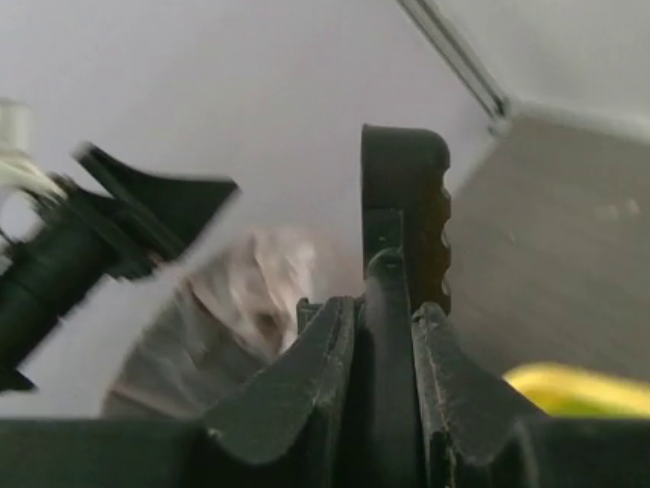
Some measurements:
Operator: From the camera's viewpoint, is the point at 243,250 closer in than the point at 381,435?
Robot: No
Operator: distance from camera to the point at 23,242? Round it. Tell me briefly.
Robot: The point at 23,242 sits about 46cm away.
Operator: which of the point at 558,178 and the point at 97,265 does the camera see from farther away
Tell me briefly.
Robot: It's the point at 558,178.
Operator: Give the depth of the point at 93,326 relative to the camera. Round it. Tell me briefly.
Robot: Looks like 81cm.
